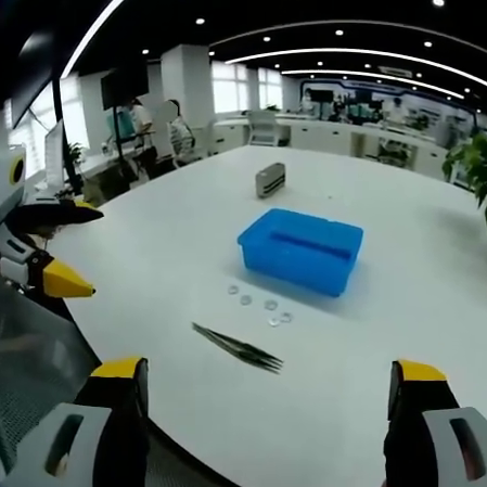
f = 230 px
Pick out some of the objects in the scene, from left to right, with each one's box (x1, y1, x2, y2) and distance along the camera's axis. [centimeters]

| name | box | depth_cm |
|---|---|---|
| black computer monitor | [101, 62, 150, 110] | 119.4 |
| metal tweezers | [192, 323, 283, 373] | 23.7 |
| blue plastic box | [238, 208, 363, 297] | 37.4 |
| white office chair | [248, 111, 280, 146] | 281.3 |
| gray stapler | [255, 163, 285, 198] | 56.2 |
| black computer monitor | [309, 90, 334, 103] | 465.9 |
| black computer monitor | [355, 90, 373, 104] | 418.0 |

